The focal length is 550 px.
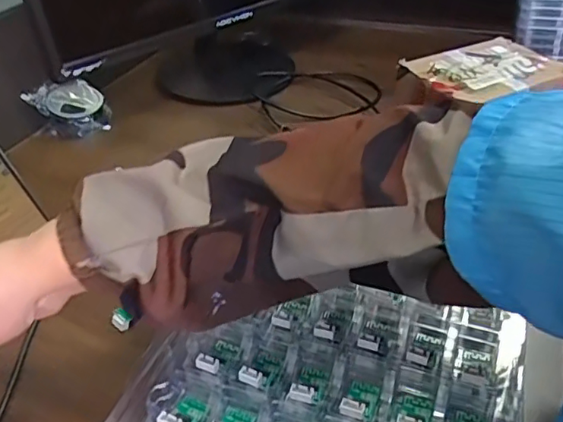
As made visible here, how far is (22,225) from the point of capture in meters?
0.433

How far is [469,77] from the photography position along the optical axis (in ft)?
1.742

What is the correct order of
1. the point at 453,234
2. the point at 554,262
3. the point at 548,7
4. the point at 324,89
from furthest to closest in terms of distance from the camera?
1. the point at 324,89
2. the point at 548,7
3. the point at 453,234
4. the point at 554,262

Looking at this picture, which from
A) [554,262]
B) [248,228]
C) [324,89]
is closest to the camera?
[554,262]

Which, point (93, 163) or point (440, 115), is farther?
point (93, 163)

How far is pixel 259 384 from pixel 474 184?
17.0 cm

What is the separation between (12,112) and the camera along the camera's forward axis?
64.3 cm

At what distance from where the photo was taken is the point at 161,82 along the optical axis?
0.717 m

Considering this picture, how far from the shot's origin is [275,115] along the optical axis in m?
0.674

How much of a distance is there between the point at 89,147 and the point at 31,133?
75 mm

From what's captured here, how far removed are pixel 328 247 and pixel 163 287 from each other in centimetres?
8.8

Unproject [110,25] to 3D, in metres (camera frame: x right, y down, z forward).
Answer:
(-0.522, -0.568, 1.688)

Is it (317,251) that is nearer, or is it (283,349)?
(317,251)

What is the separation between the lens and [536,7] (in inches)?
23.86

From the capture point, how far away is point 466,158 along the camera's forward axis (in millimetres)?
257

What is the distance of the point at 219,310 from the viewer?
339 millimetres

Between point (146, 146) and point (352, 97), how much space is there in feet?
0.860

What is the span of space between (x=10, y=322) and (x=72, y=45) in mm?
1644

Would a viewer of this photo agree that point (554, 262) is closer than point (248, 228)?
Yes

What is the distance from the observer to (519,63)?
55.8 cm

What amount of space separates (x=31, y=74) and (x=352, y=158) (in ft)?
1.658

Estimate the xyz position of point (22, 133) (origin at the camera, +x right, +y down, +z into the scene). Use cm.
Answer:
(-30.6, -9.2, 65.3)

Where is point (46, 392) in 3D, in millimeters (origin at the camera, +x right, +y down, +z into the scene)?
(-158, 122, 371)
